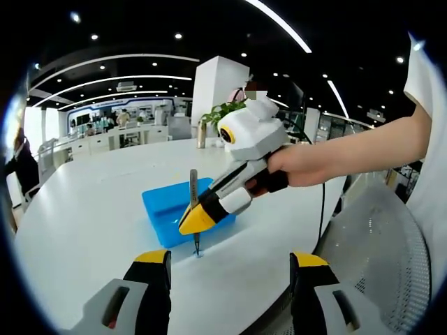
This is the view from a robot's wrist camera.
In this picture, how far from the camera is pixel <128, 96>?

The camera is 336.1 cm from pixel <128, 96>.

By what amount is the container near <171, 205> deeper than pixel <229, 256>?

Around 8.9 cm deeper.

Work out how far the container near <171, 205> is from the tweezers near <194, 187>.

16.2 cm

